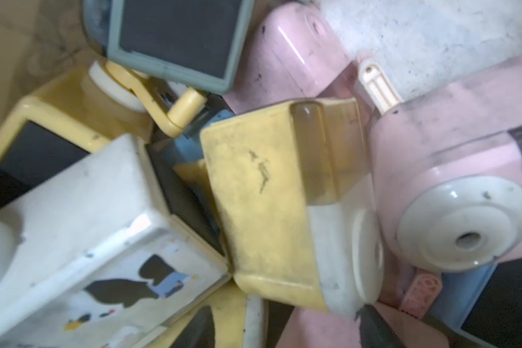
The along-axis distance from the fingertips to the yellow-topped sharpener near column 285, row 154 works out to 2.5 cm.
Aligning the claw with the yellow-topped sharpener near column 285, row 154 in the tool frame takes 0.1 cm left and 4.9 cm up.
